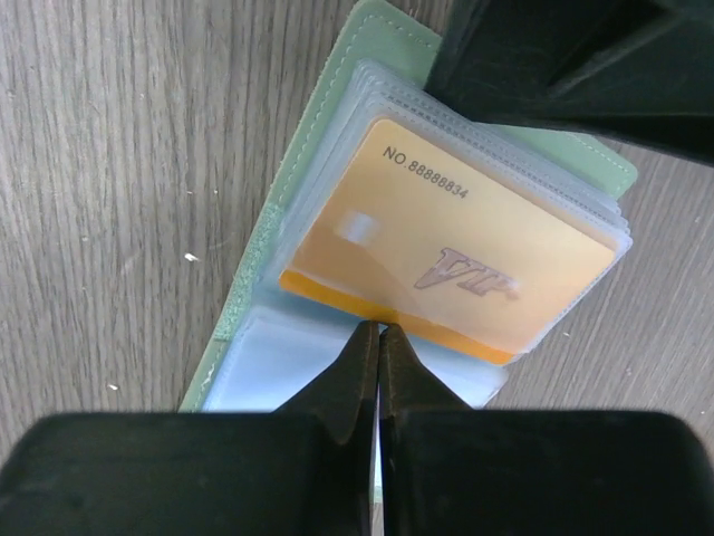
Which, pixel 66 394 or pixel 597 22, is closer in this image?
pixel 597 22

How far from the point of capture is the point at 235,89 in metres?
0.12

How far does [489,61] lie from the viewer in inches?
3.74

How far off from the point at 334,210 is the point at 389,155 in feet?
0.06

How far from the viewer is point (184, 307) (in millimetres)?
144

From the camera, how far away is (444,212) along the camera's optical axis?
0.401 ft

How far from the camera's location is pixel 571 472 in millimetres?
30

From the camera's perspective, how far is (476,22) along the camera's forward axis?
8.5 cm

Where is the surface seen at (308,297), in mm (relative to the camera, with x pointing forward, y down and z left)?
(134, 8, 13)

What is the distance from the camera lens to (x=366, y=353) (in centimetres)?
11.3

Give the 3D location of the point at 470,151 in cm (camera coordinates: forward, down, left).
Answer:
(11.5, -2.8, -2.8)

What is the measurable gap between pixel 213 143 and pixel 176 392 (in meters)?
0.08

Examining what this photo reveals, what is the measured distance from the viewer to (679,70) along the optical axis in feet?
0.24

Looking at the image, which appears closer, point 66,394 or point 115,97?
point 115,97

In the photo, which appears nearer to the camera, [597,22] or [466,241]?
[597,22]

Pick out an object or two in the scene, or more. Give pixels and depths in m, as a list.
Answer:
- orange credit card (444, 264): 0.131 m

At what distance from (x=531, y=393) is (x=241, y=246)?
0.14 meters

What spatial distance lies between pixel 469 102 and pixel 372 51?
0.097ft
